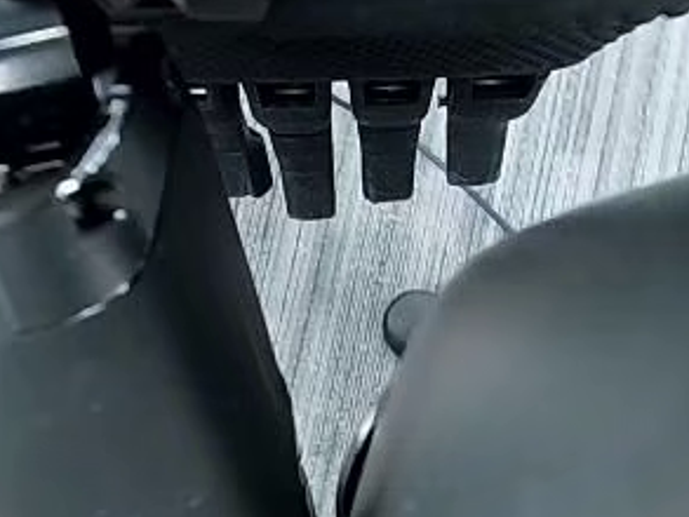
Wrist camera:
Need to know if pixel (x=130, y=457) is further from the camera than pixel (x=306, y=198). True or false? Answer: false
Checking: how far is pixel (x=154, y=466) from my camera right now, in meters? Answer: 0.075 m
which one is more distant pixel (x=502, y=257) or pixel (x=318, y=64) Answer: pixel (x=502, y=257)
From where this photo was taken, how far away is pixel (x=516, y=34), in meters? Answer: 0.070 m
